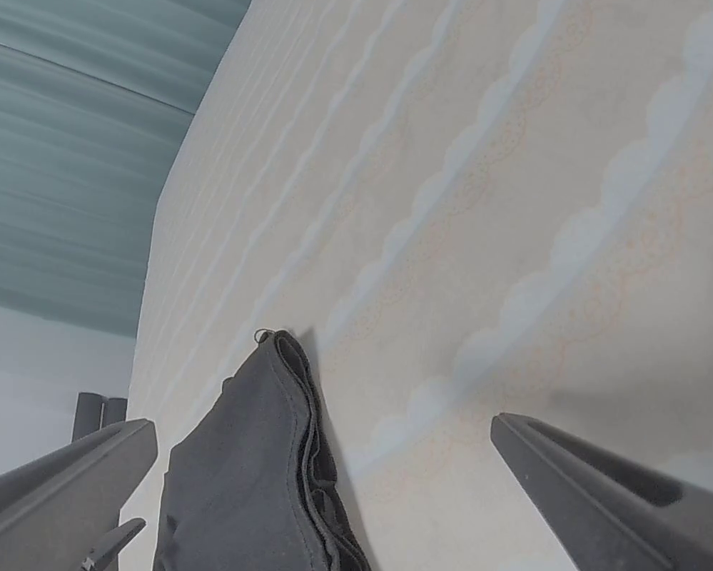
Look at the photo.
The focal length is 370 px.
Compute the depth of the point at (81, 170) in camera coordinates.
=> 54.3 in
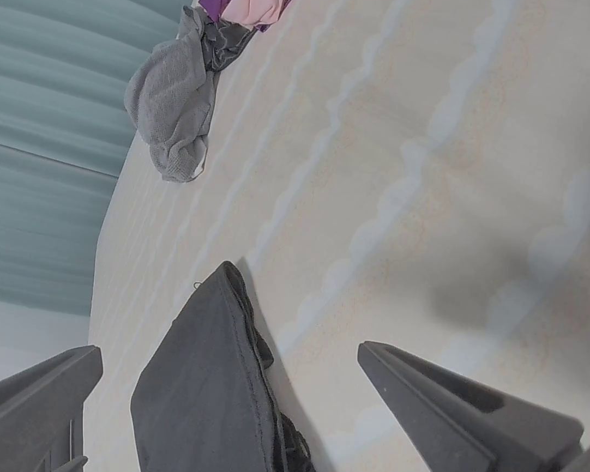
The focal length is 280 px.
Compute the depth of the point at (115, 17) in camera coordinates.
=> 36.7 in
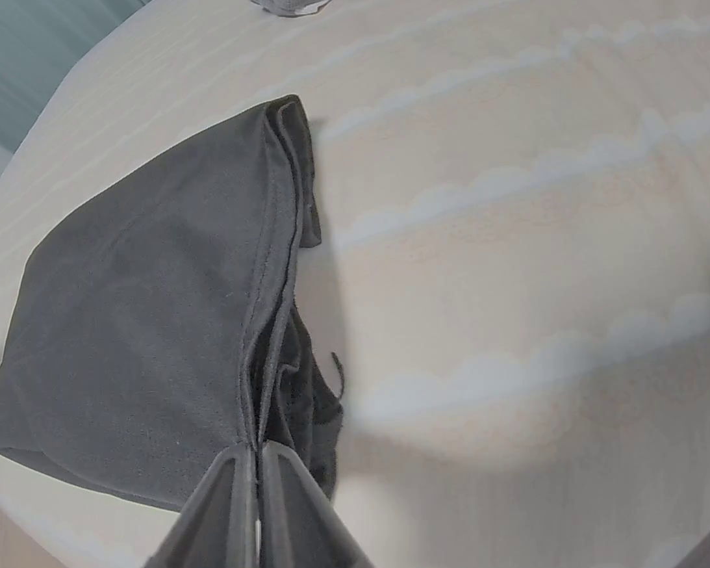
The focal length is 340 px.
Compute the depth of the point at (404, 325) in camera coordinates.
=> 5.2 in
